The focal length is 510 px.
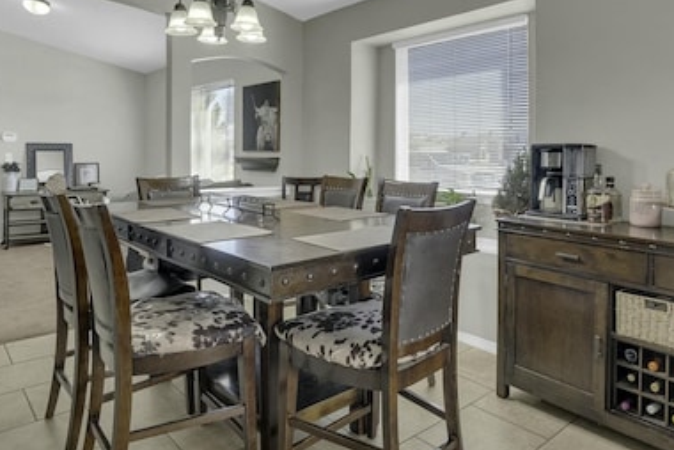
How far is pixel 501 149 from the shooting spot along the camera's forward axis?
3464 millimetres

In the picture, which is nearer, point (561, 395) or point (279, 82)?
point (561, 395)

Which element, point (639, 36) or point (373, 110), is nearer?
point (639, 36)

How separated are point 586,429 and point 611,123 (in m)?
1.48

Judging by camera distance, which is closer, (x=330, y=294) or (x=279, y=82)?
(x=330, y=294)

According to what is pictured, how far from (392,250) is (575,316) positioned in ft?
3.97

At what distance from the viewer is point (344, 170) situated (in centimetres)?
430

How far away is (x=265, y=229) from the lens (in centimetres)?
223

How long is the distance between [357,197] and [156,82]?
5860 millimetres

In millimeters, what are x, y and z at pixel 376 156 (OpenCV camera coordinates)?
(348, -605, 4366)

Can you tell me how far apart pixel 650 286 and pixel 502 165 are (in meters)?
1.58

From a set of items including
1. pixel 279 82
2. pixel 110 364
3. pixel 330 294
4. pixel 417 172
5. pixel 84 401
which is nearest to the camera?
pixel 110 364

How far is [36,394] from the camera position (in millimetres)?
2748

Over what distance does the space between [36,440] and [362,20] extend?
11.1 feet

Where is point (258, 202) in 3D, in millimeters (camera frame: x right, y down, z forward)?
(-459, -145, 3033)

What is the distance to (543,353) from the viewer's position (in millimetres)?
2455

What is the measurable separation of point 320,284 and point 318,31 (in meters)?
3.39

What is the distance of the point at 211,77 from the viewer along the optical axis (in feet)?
22.0

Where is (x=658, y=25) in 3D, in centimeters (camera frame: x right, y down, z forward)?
(156, -97, 233)

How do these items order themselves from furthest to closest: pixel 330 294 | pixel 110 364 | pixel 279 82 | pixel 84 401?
pixel 279 82
pixel 330 294
pixel 84 401
pixel 110 364

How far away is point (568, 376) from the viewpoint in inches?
93.3

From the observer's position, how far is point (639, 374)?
2213 mm

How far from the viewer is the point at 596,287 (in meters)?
2.22
